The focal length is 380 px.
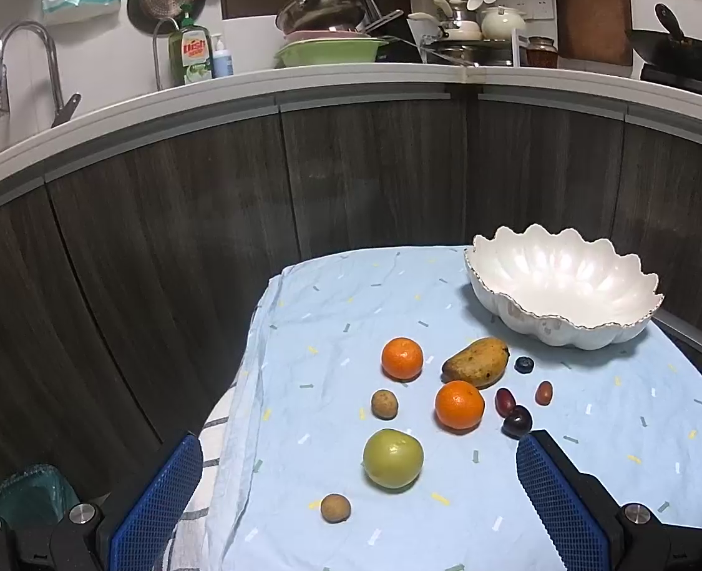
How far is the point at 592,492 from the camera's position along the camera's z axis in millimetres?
65

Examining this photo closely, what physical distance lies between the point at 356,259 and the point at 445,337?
25.1 cm

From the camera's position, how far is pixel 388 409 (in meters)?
0.342

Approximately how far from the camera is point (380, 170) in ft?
2.440

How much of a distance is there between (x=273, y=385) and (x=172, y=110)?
0.420 meters

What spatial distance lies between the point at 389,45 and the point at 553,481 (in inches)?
52.63

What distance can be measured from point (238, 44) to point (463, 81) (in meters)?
0.659

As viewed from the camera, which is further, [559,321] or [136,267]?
[136,267]

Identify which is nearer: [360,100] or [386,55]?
[360,100]

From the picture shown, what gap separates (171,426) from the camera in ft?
2.266

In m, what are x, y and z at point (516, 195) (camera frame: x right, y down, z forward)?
(0.355, -0.201, 0.760)

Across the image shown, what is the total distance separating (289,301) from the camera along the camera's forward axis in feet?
1.796

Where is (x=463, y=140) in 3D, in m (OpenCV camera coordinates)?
(0.260, -0.343, 0.827)

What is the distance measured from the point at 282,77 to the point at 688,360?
2.353 ft

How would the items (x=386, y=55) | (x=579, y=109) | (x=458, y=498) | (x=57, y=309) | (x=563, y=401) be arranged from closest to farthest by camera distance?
(x=458, y=498) < (x=563, y=401) < (x=57, y=309) < (x=579, y=109) < (x=386, y=55)

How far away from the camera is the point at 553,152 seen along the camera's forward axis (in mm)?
640

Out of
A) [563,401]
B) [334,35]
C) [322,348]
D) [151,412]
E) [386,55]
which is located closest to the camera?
[563,401]

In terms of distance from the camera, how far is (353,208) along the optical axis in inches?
29.26

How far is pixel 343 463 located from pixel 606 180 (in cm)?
63.5

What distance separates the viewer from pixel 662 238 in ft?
1.613

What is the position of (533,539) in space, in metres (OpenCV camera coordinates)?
(0.136, 0.185, 0.215)

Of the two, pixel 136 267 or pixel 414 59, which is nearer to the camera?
pixel 136 267

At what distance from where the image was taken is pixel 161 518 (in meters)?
0.072
